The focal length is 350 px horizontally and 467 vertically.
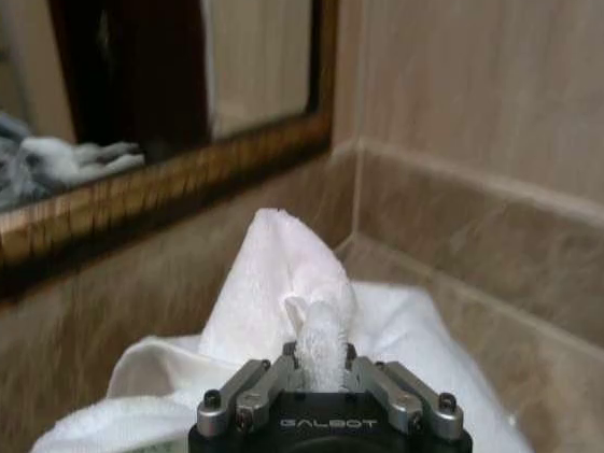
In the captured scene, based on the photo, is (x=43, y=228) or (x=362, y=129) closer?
(x=43, y=228)

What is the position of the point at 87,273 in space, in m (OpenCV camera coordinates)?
(-0.160, 0.026, 0.260)

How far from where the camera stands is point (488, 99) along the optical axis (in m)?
0.424

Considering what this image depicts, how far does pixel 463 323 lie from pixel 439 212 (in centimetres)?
11.2

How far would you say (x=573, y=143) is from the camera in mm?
382

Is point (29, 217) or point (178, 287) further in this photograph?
point (178, 287)

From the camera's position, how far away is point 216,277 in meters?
0.362

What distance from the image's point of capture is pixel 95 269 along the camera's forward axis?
264mm

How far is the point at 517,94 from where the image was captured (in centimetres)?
40.5

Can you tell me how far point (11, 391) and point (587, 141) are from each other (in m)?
0.540

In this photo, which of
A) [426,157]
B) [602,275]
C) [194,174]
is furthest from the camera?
[426,157]

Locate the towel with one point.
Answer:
(381,329)

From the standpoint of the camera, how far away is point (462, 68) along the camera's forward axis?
43.5 centimetres

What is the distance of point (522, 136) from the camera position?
0.410 m

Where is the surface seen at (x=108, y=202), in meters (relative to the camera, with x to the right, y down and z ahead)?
(-0.140, -0.013, 0.254)

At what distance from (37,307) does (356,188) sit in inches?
16.41

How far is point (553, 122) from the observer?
390 millimetres

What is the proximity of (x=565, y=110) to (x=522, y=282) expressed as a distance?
0.503 feet
